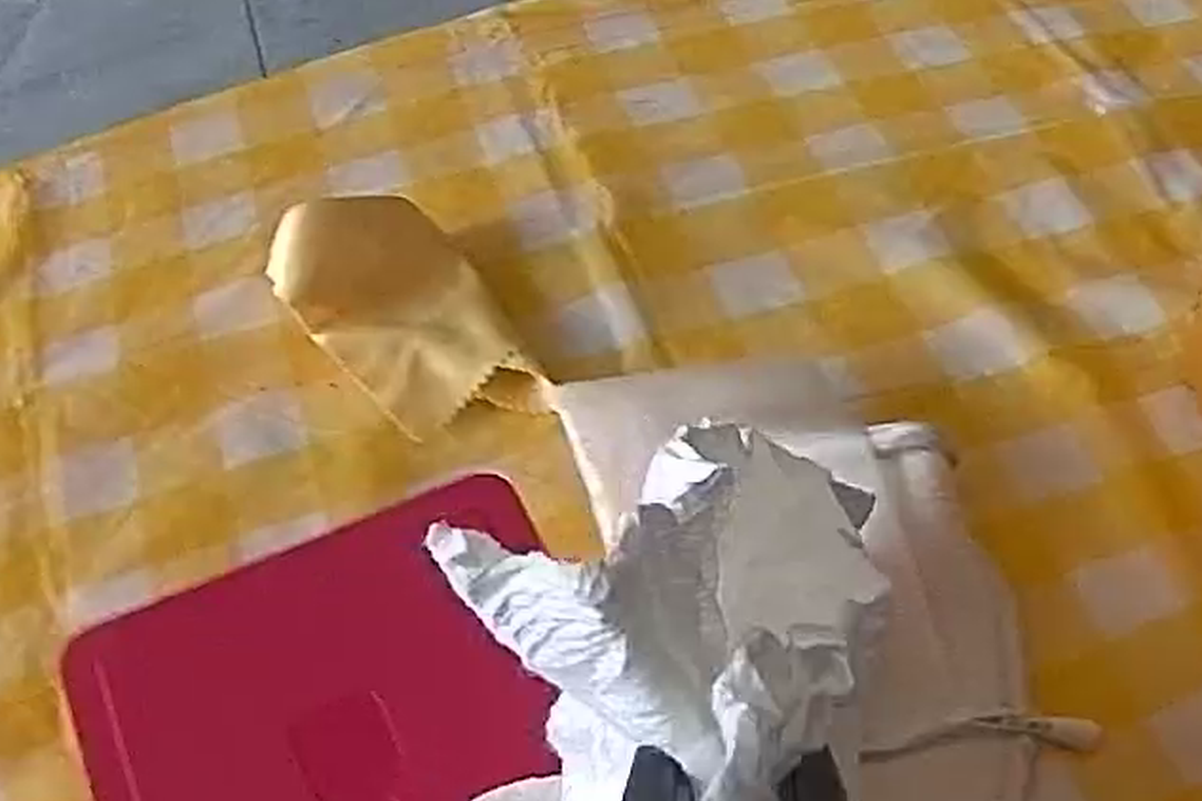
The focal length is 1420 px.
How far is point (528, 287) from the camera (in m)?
0.51
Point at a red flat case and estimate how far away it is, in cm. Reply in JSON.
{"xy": [287, 697], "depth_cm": 28.2}
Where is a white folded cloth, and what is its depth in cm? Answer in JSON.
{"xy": [933, 583], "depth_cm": 42.5}
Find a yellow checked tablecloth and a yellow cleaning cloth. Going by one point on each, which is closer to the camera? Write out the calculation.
Yellow checked tablecloth: pixel (933, 90), depth ≈ 58.2 cm
Yellow cleaning cloth: pixel (401, 308), depth ≈ 48.6 cm
Comparison: 48.6 < 58.2
Closer to the camera: yellow cleaning cloth
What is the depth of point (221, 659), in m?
0.29
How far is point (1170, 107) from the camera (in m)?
0.58
